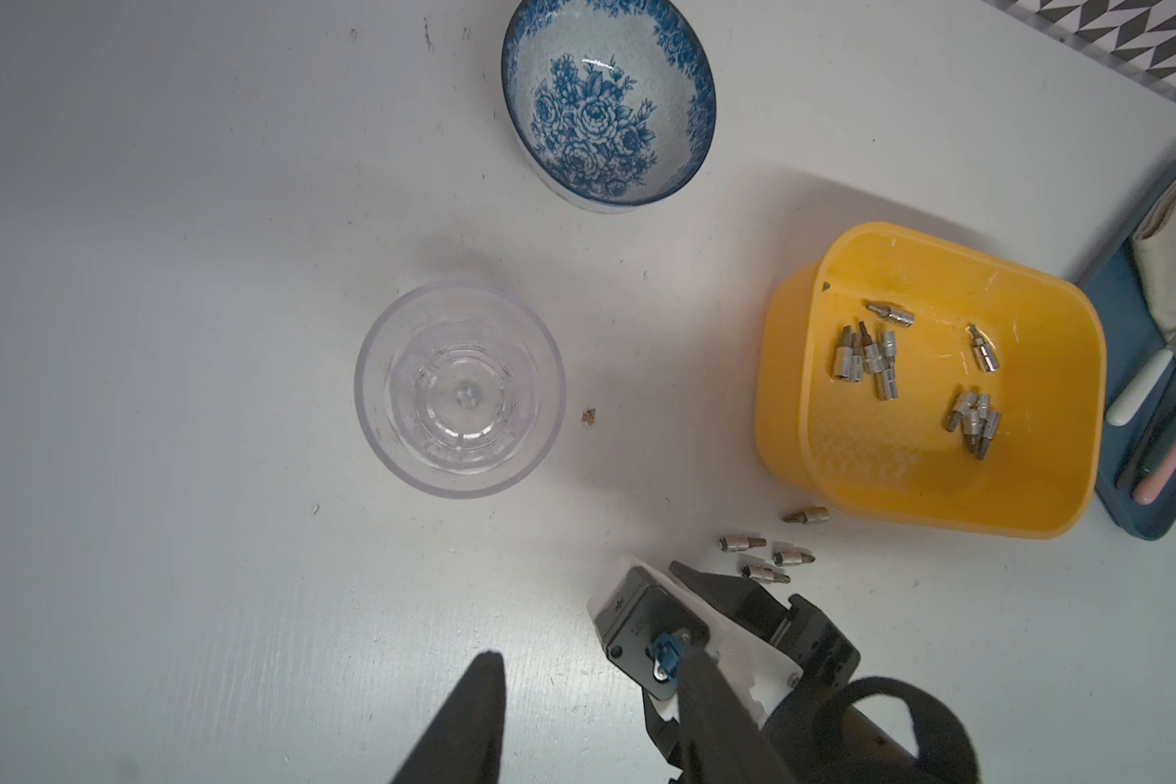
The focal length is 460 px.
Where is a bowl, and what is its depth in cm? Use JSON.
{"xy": [609, 95], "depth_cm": 28.2}
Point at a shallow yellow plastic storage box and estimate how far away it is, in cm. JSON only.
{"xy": [869, 451], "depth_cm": 34.7}
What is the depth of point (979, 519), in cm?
31.3
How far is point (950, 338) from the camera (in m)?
0.368
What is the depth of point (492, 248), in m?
0.279
